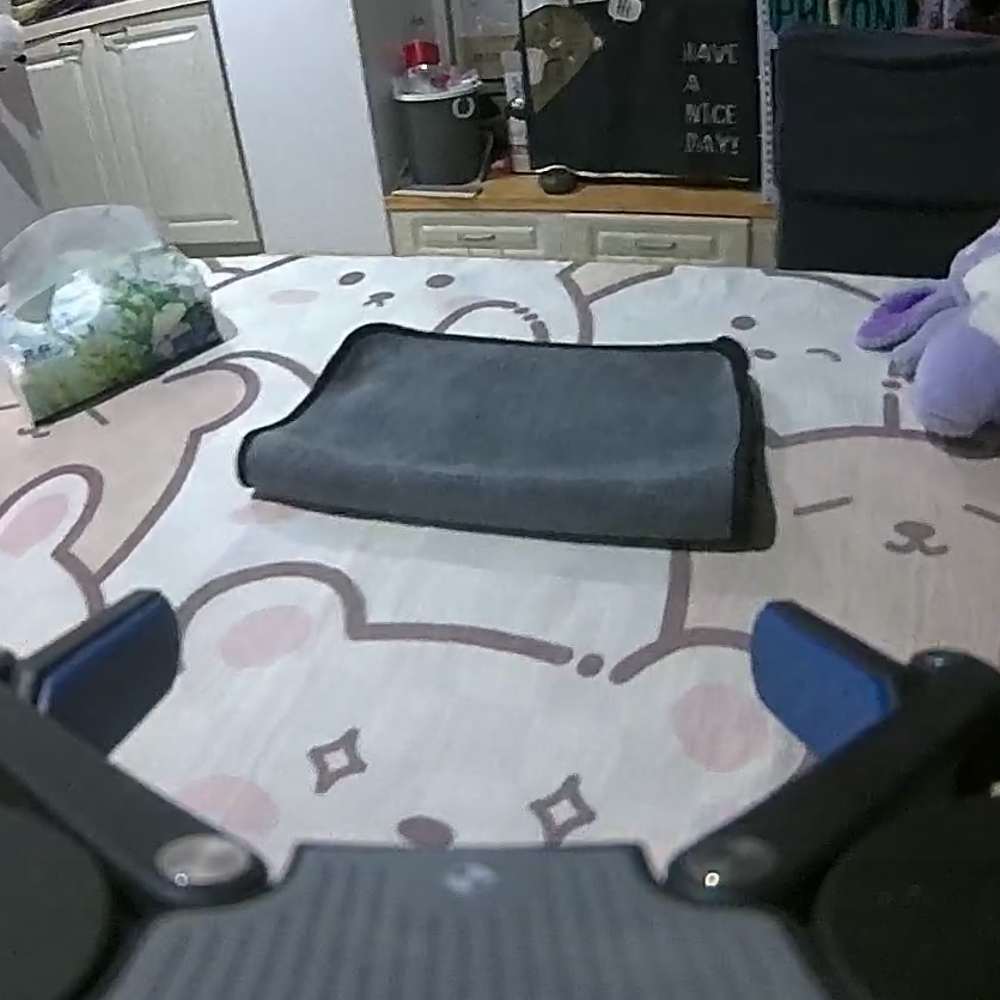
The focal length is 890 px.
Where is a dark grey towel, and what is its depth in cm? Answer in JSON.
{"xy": [584, 443], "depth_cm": 52.7}
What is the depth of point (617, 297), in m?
0.702
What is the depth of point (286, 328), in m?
0.728
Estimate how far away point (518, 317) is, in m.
0.690
